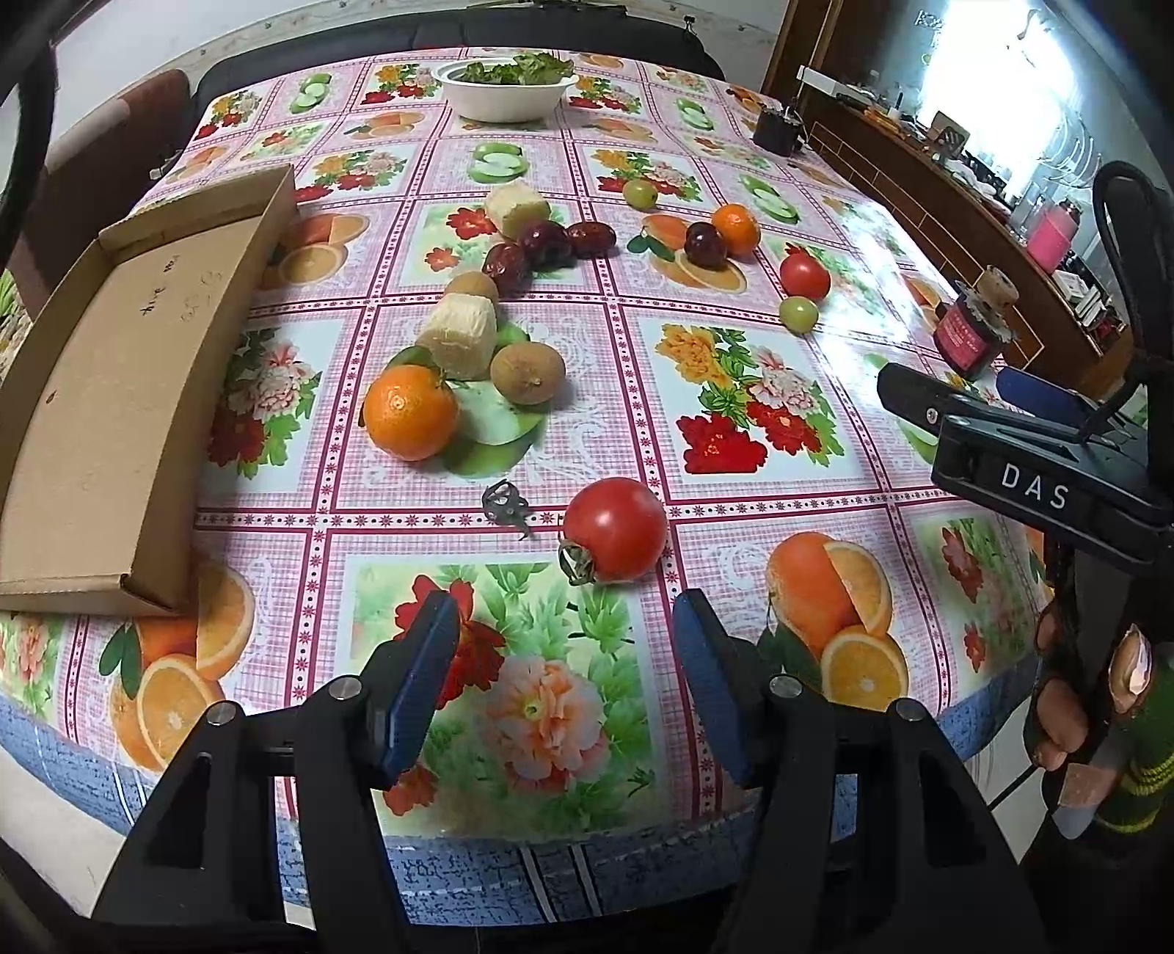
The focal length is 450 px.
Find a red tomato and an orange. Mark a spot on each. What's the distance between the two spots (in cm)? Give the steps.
Red tomato: at (613, 525), depth ≈ 12.9 cm
Orange: at (409, 409), depth ≈ 14.0 cm
Gap in the image plane ≈ 7.4 cm
Depth gap = 14.0 - 12.9 = 1.1 cm
Straight-line distance = sqrt(gap in the image plane^2 + depth gap^2) = sqrt(7.4^2 + 1.1^2) = 7.5 cm
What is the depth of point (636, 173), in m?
0.312
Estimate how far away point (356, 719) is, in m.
0.068
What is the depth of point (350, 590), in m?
0.135
